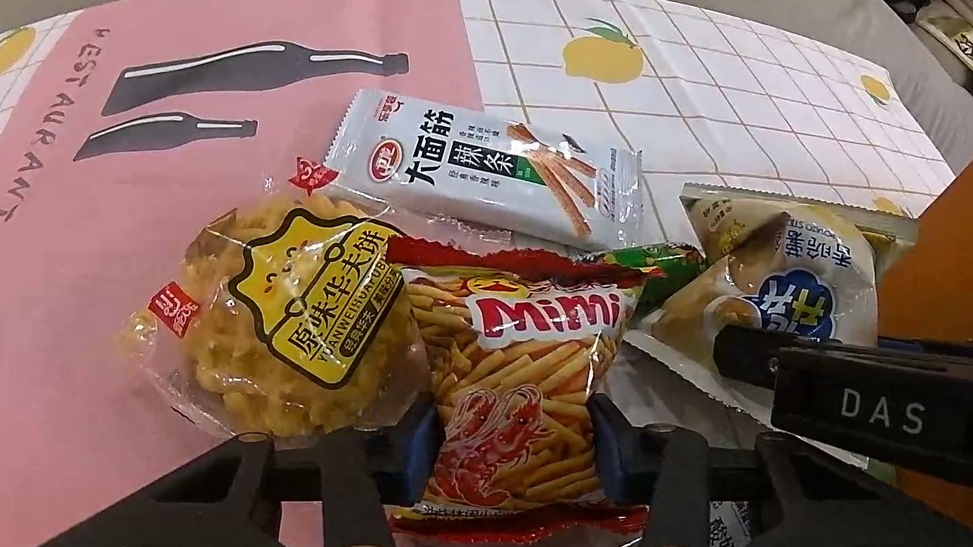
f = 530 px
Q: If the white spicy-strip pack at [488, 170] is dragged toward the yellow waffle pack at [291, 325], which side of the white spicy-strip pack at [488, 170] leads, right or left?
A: left
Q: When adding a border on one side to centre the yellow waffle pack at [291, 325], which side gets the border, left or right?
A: left
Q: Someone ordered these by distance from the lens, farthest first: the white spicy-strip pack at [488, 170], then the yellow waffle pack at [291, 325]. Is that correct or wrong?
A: correct
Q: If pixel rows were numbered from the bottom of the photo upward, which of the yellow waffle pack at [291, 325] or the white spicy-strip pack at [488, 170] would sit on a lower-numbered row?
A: the yellow waffle pack
